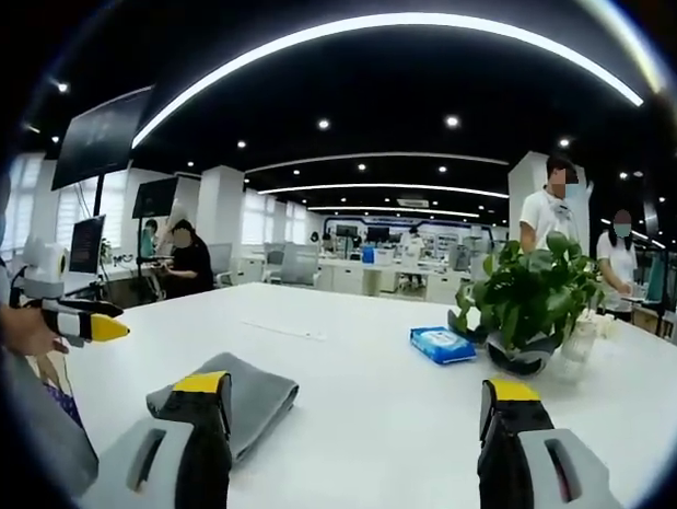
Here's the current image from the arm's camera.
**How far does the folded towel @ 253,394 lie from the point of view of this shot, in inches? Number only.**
10.5

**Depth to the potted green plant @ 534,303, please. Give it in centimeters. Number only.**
30.5

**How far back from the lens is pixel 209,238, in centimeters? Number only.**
372.9

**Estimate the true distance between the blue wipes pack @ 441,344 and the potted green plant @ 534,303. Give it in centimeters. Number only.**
23.8

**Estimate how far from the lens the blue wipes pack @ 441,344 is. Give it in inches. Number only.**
18.5

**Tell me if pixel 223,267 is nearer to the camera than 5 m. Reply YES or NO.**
YES.

